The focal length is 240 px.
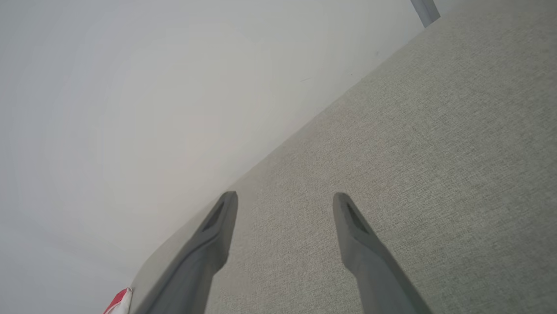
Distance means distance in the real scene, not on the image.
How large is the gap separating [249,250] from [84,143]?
58.6cm

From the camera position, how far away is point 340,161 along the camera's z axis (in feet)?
0.890

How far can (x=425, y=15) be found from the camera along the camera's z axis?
0.483 meters

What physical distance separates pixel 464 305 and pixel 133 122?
671 mm

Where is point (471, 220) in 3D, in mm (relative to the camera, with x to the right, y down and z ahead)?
(122, 40, 149)

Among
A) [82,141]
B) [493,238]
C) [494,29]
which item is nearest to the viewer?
[493,238]

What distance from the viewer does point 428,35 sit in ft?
1.060

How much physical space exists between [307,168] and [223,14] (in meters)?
0.365

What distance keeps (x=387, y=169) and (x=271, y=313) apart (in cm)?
16.6

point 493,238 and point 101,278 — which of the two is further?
point 101,278

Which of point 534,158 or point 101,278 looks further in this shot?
point 101,278

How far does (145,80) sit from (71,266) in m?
0.863

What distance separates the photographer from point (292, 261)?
23.4cm

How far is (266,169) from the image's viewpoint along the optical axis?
410 millimetres

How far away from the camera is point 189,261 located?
75 millimetres

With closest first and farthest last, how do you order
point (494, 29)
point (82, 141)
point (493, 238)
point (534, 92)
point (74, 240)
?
point (493, 238) < point (534, 92) < point (494, 29) < point (82, 141) < point (74, 240)

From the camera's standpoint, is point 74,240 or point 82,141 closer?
point 82,141

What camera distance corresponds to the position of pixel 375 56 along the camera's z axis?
0.515 m

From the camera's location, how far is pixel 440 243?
0.507 feet

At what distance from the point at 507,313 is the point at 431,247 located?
4.8 cm

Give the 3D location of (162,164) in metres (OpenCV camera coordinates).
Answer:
(-0.317, 0.021, 0.666)

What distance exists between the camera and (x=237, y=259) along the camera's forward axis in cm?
29.9

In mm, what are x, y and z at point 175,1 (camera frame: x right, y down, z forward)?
(-197, -296, 459)
